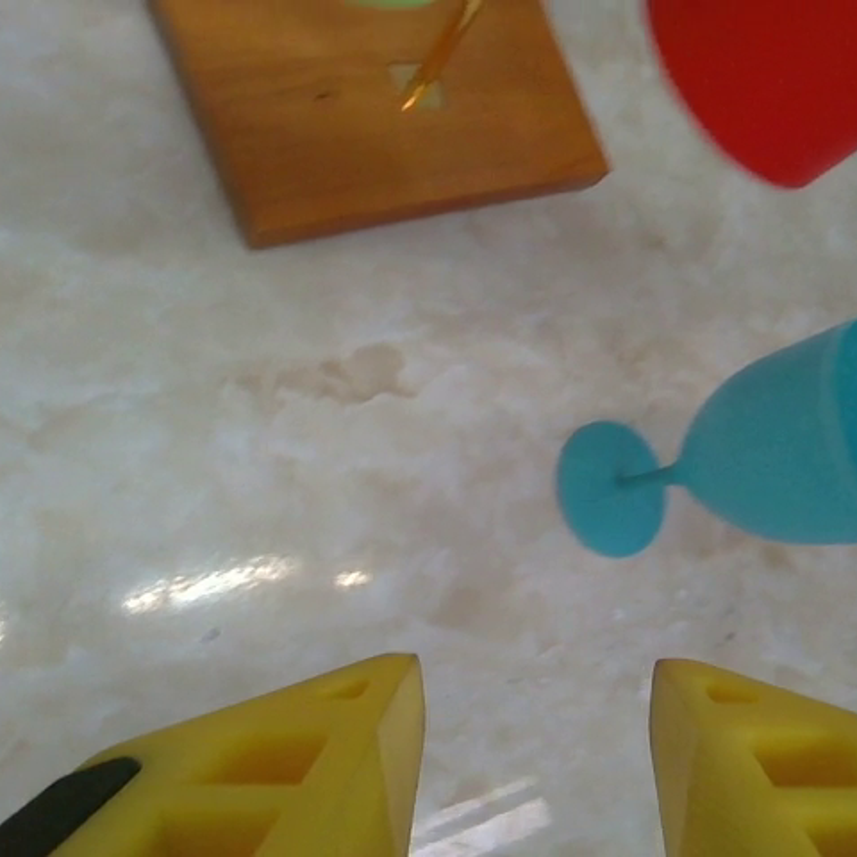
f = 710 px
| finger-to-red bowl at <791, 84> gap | 0.164 m. |
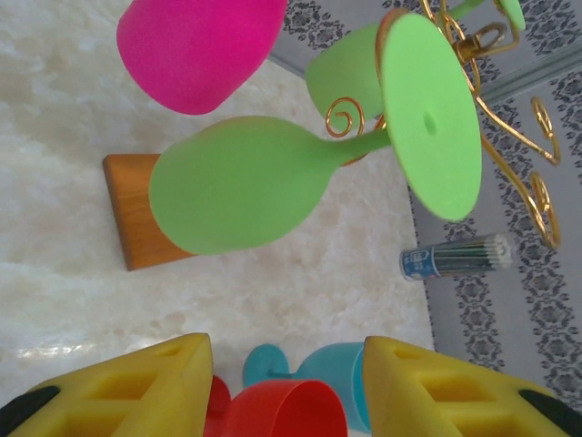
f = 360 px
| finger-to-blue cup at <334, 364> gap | 0.265 m. |
